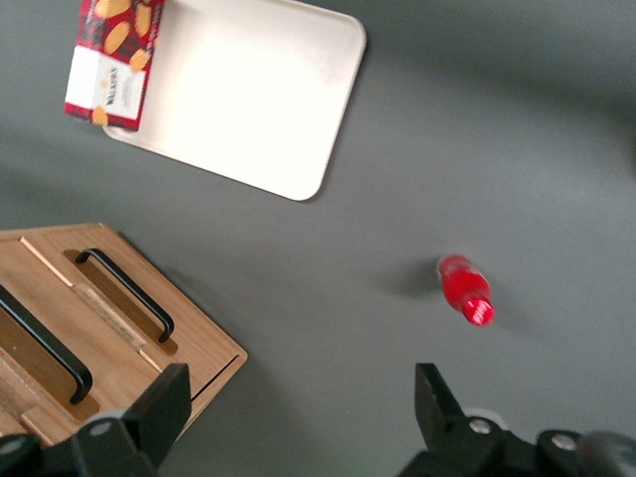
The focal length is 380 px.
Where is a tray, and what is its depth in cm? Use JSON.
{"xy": [252, 77], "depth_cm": 57.1}
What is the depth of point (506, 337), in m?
0.559
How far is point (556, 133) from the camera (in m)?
0.508
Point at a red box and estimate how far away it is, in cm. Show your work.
Location: (115, 44)
Opposite edges: (74, 53), (150, 65)
Apparent size = √((150 − 74)² + (65 − 53)²) = 77 px
Real size ≈ 10.9 cm
Depth = focal length × real size / apparent size = 380 × 10.9 / 77 = 53.8 cm
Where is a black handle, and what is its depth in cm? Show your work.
Location: (32, 325)
Opposite edges: (14, 297), (86, 395)
Apparent size = √((86 − 14)² + (395 − 297)²) = 122 px
Real size ≈ 12.4 cm
Depth = focal length × real size / apparent size = 380 × 12.4 / 122 = 38.6 cm
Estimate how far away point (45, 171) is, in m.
0.664
